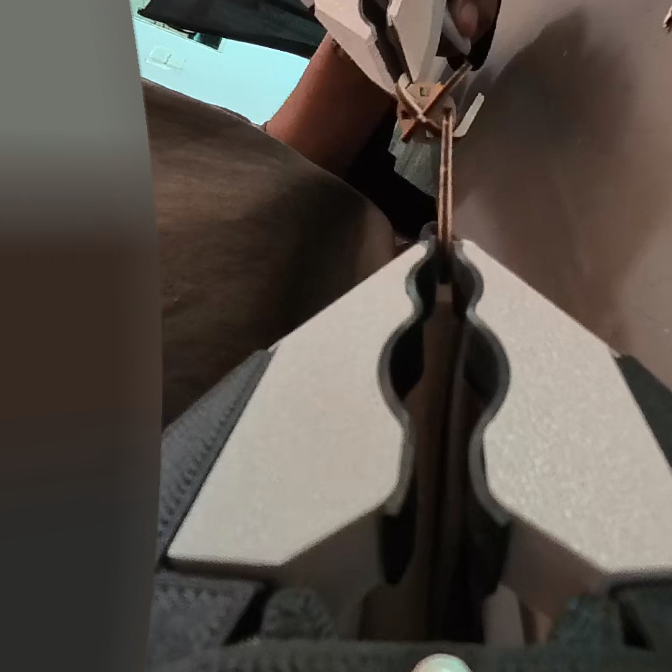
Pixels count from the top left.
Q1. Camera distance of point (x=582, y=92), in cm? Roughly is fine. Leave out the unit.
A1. 24

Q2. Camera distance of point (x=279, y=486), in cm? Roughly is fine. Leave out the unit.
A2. 8

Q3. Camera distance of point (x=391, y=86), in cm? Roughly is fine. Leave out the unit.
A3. 20

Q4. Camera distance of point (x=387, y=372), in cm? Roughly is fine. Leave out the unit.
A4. 9

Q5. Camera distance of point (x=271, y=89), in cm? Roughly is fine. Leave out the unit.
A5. 430

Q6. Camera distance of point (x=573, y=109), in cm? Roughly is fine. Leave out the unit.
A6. 25

